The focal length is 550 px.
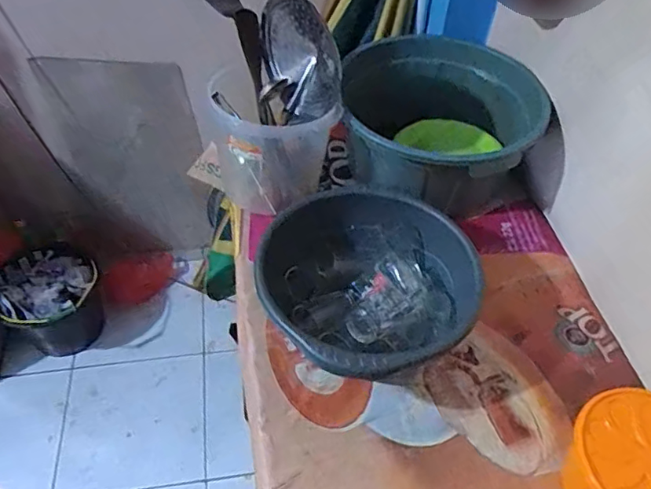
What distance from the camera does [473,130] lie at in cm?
125.9

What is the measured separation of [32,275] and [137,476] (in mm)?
630

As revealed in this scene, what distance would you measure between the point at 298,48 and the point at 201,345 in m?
1.047

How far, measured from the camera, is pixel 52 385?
1.648 meters

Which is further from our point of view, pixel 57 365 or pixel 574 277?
pixel 57 365

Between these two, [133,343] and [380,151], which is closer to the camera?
[380,151]

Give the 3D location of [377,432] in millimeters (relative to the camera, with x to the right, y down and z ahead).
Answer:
(78, 280, 829)

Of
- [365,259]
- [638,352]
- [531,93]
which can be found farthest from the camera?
[531,93]

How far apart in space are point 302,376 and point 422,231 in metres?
0.331

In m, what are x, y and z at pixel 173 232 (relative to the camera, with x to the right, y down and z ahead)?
(-0.534, -0.043, 1.943)

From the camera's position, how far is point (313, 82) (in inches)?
42.44

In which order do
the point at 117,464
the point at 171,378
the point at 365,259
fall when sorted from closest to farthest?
the point at 365,259 → the point at 117,464 → the point at 171,378

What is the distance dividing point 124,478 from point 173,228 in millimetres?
813

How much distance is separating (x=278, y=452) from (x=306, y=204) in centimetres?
41.0

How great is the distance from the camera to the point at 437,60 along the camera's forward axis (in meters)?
1.243

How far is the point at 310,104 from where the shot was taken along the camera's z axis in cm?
109.0

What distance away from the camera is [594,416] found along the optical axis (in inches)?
29.40

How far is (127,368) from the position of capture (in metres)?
1.693

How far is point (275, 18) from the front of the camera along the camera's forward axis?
101.5cm

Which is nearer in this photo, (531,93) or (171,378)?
(531,93)

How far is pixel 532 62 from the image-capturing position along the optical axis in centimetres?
115.3

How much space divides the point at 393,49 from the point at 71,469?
1.388 metres

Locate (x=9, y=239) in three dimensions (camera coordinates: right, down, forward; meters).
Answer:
(-0.840, -0.014, 1.471)
